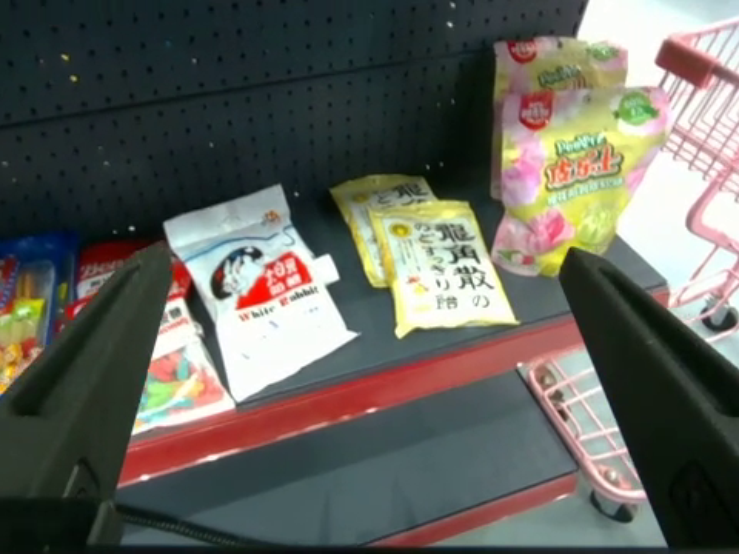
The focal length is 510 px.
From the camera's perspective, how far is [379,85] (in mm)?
619

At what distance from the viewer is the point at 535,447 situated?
88.2cm

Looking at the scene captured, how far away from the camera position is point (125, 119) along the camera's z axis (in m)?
0.528

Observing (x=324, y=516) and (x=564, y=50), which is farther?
(x=324, y=516)

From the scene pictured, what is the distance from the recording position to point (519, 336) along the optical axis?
1.814 feet

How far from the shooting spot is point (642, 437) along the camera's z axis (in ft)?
0.321

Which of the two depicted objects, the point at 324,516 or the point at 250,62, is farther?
the point at 324,516

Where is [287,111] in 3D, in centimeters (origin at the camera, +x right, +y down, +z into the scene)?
(-9.9, -19.6, 59.6)

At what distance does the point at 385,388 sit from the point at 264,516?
0.404 m

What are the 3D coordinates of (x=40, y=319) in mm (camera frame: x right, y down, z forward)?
(-334, 43, 483)

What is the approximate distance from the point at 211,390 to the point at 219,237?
0.174 m

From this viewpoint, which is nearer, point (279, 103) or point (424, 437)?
point (279, 103)

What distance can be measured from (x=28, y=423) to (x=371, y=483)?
81.2 cm

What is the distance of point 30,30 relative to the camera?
0.444 meters

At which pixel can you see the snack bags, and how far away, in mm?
(264,287), 518 mm

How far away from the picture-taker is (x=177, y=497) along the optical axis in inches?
30.30

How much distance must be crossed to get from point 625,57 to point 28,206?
28.81 inches

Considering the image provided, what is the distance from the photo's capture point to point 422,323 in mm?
529
